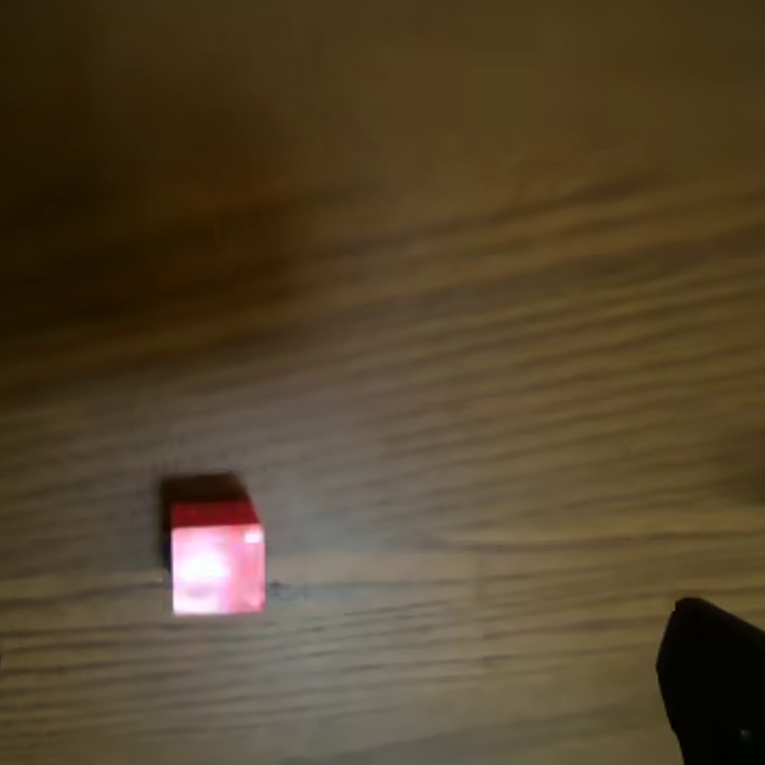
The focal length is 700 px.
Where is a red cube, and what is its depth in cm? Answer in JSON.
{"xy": [216, 528], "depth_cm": 19.7}
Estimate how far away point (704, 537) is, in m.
0.261
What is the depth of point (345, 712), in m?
0.236
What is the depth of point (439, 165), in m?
0.232
